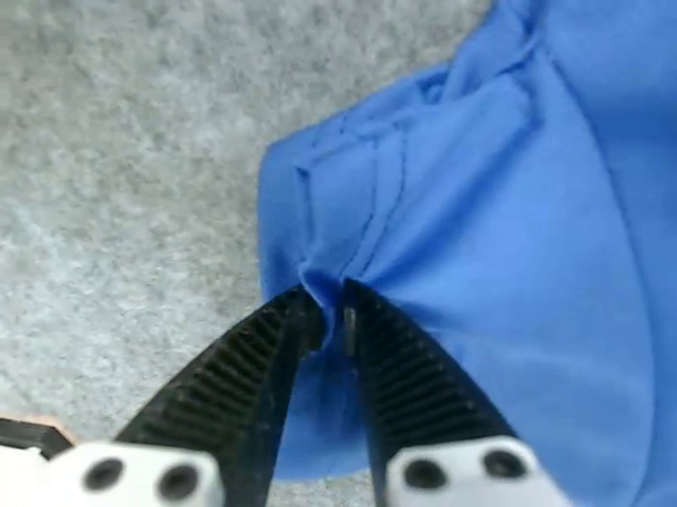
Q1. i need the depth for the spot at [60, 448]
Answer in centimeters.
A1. 16.7 cm.

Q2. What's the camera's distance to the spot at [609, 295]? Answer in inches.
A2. 4.3 in.

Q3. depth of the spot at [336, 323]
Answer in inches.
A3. 4.8 in.

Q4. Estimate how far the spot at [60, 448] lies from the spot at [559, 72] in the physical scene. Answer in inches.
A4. 7.4 in.

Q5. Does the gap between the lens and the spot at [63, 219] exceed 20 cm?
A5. No.

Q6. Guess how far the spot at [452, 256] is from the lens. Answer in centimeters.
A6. 10.9 cm.

